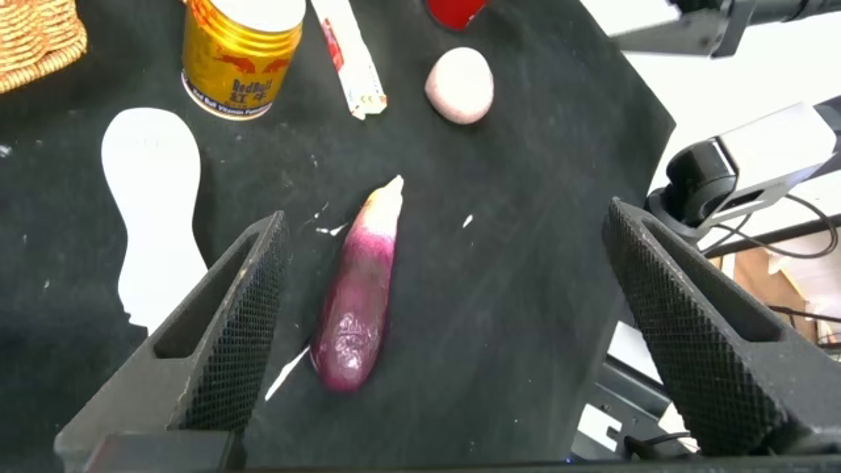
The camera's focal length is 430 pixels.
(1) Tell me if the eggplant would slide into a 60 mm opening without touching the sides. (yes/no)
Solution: yes
